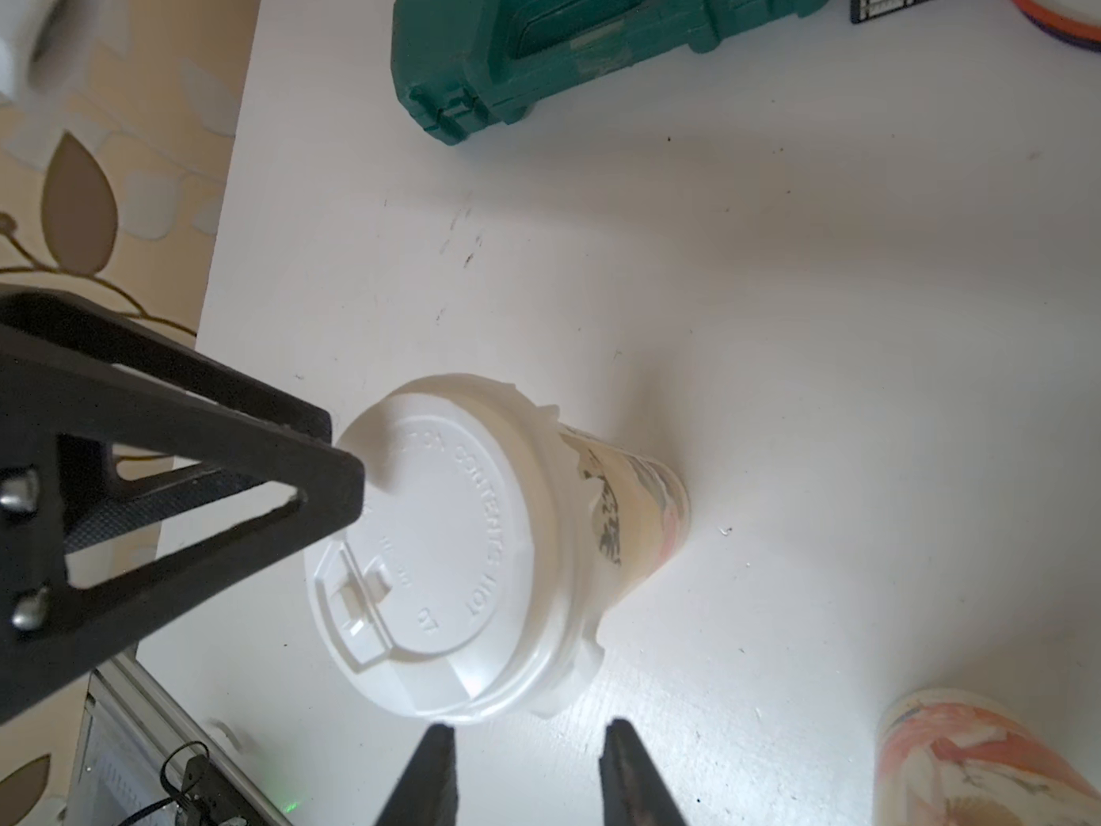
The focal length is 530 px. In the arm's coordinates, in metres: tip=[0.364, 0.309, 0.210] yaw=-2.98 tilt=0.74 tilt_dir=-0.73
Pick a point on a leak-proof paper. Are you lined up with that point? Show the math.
Leak-proof paper: at (571, 676)
Where the gripper would land if it went straight down: (720, 594)
Gap right in the picture: about -0.012 m
Gap up in the picture: about -0.001 m
Picture right, in the arm's axes = (cos(yaw), sin(yaw)) = (cos(-2.98), sin(-2.98)) = (-0.987, -0.161)
Picture up, in the arm's axes = (-sin(yaw), cos(yaw)) = (0.161, -0.987)
Move = gap right * picture right + gap up * picture up = -0.012 * (-0.987, -0.161) + (-0.001) * (0.161, -0.987) = (0.012, 0.003) m
Goal = tip + move = (0.364, 0.309) + (0.012, 0.003) = (0.376, 0.312) m
Distance to move = sqrt(0.012^2 + 0.003^2) = 0.012 m
Lined up (within 0.02 m)? 0.012 < 0.02, so yes
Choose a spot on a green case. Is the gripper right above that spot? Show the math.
Green case: at (567, 45)
Where the gripper would land if it went straight down: (720, 594)
Gap right in the picture: about -0.066 m
Gap up in the picture: about 0.275 m
Picture right, in the arm's axes = (cos(yaw), sin(yaw)) = (cos(-2.98), sin(-2.98)) = (-0.987, -0.161)
Picture up, in the arm's axes = (-sin(yaw), cos(yaw)) = (0.161, -0.987)
Move = gap right * picture right + gap up * picture up = -0.066 * (-0.987, -0.161) + 0.275 * (0.161, -0.987) = (0.109, -0.261) m
Goal = tip + move = (0.364, 0.309) + (0.109, -0.261) = (0.473, 0.048) m
Distance to move = sqrt(0.109^2 + (-0.261)^2) = 0.283 m
Lined up (within 0.02 m)? 0.283 >= 0.02, so no
